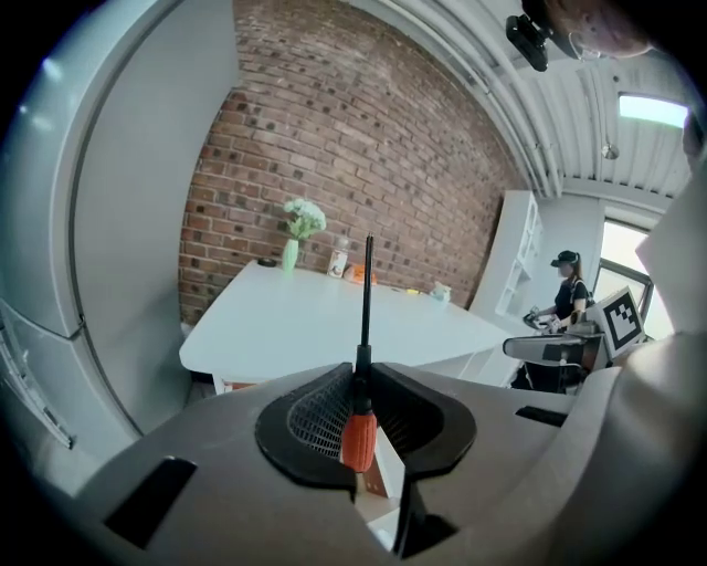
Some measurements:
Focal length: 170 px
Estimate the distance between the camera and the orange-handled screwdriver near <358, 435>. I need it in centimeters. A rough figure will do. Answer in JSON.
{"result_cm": 10}
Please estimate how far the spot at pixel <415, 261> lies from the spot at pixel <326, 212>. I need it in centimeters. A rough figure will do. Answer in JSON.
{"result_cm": 63}
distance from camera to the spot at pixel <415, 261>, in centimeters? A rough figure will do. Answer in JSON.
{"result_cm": 104}
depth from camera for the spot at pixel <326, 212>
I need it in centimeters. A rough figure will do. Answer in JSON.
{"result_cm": 73}
